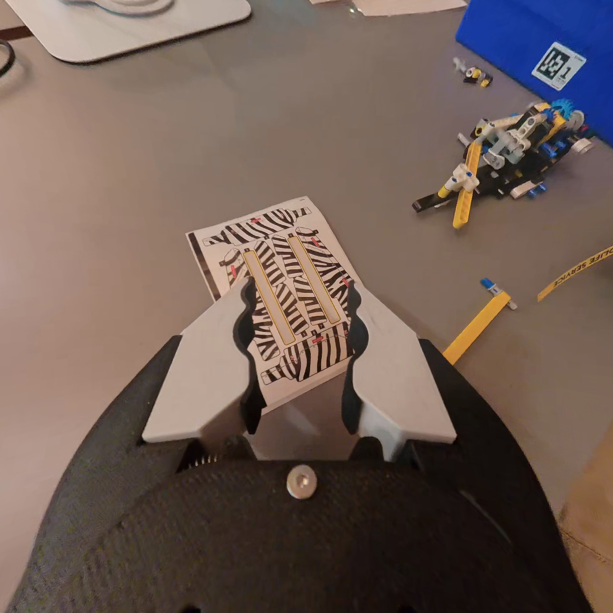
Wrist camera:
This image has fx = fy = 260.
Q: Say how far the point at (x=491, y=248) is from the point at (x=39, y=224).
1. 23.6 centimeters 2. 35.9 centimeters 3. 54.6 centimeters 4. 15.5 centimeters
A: 2
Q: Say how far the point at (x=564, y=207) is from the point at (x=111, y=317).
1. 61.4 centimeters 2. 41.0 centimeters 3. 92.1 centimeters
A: 2
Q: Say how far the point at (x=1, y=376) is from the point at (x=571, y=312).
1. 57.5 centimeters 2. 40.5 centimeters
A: 2
